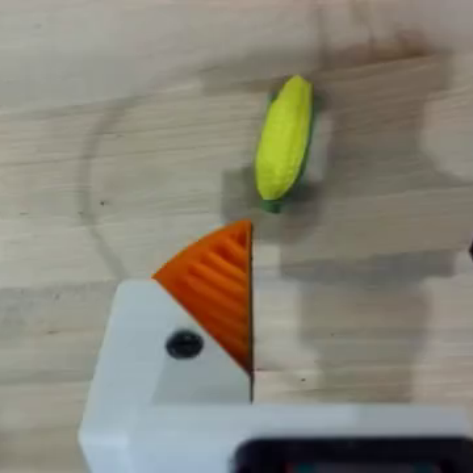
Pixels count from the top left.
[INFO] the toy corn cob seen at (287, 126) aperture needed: 30 millimeters
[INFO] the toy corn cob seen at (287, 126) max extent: 90 millimeters
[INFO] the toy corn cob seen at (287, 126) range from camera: 295 millimeters
